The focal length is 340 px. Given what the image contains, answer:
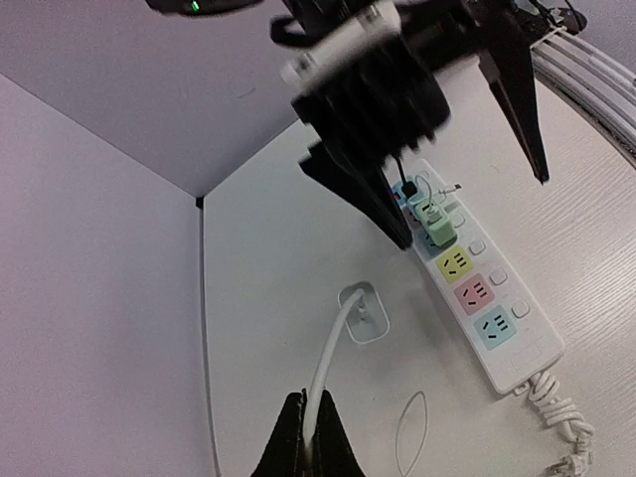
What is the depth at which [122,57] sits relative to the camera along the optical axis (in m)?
0.551

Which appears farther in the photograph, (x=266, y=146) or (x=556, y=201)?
(x=266, y=146)

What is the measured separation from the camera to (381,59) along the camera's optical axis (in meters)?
0.139

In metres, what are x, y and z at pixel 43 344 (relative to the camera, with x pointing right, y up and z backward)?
(-0.375, -0.157, -0.359)

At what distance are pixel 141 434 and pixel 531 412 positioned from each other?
1.682ft

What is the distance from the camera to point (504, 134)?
1.291ft

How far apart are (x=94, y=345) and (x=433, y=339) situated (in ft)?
1.577

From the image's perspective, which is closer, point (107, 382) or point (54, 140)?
point (107, 382)

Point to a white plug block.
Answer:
(363, 313)

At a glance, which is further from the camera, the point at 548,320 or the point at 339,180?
the point at 548,320

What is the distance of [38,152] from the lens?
0.496m

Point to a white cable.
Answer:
(322, 368)

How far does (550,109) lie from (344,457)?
0.488m

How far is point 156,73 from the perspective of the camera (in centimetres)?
59.9

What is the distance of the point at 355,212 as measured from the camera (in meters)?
0.504

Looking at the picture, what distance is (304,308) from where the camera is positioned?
1.589 feet

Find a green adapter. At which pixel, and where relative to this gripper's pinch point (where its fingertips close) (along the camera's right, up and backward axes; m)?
(434, 222), offset (0.128, 0.064, -0.234)

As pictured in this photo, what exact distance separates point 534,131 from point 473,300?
0.722 ft

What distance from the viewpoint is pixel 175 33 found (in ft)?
1.792

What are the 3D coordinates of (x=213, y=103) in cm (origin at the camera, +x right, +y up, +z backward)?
(-20.8, 28.3, -68.7)
